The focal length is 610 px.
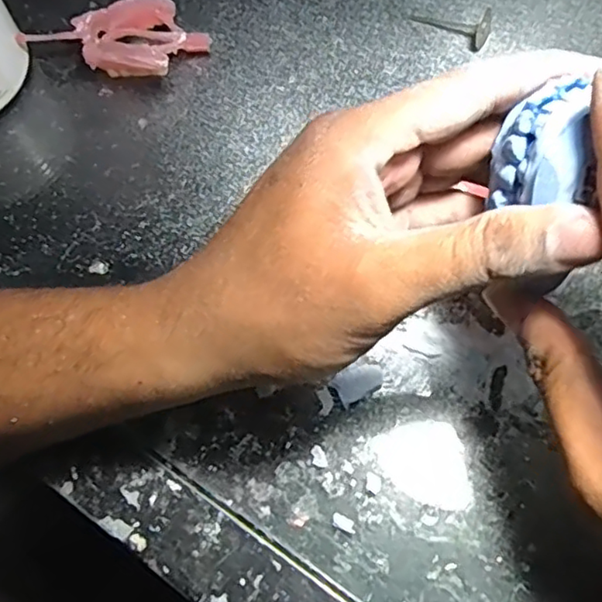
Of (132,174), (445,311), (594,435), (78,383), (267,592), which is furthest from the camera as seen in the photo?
(132,174)

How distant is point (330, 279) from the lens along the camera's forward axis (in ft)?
0.570

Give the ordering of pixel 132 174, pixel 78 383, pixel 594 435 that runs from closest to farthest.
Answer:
1. pixel 594 435
2. pixel 78 383
3. pixel 132 174

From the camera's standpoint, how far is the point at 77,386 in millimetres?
203

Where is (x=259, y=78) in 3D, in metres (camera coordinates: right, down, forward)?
(-0.023, -0.124, 0.332)

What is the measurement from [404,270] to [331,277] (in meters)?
0.020

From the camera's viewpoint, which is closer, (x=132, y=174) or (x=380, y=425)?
(x=380, y=425)

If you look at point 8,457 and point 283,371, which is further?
point 8,457

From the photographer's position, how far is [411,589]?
0.767ft

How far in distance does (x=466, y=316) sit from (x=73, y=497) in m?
0.181

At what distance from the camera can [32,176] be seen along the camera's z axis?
1.037 ft

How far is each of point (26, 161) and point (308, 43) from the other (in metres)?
0.168

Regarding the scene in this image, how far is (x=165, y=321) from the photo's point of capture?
196mm

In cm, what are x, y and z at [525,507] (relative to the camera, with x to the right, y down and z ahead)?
(8.6, 7.8, 24.1)

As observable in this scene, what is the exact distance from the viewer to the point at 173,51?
329mm

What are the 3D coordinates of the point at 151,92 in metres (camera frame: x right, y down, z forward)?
(-0.083, -0.116, 0.332)

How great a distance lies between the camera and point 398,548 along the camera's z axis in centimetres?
23.9

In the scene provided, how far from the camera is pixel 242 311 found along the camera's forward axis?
0.602 feet

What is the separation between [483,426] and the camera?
25.4 centimetres

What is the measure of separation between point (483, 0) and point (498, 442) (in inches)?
10.02

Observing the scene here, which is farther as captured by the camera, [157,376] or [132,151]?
[132,151]

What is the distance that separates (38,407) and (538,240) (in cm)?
16.4

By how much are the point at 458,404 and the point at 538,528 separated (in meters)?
0.053
